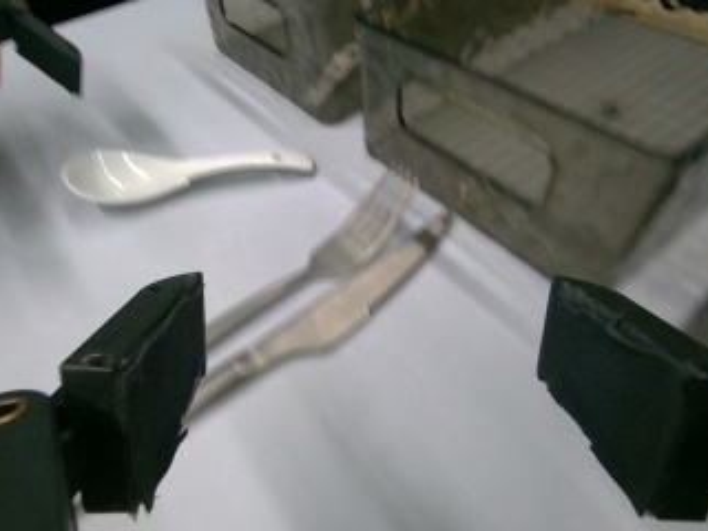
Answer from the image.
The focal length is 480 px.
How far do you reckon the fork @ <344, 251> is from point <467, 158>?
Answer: They're about 3.7 in apart.
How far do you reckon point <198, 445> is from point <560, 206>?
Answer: They're about 6.4 in apart.
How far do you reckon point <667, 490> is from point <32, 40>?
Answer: They're about 11.8 in apart.
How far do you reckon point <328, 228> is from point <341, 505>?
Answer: They're about 5.0 in apart.
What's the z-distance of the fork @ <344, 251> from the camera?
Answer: Approximately 9.0 in.
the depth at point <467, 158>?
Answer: About 10.5 in.
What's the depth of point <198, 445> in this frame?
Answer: It's 6.8 in away.
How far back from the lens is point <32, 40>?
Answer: 9.2 in.
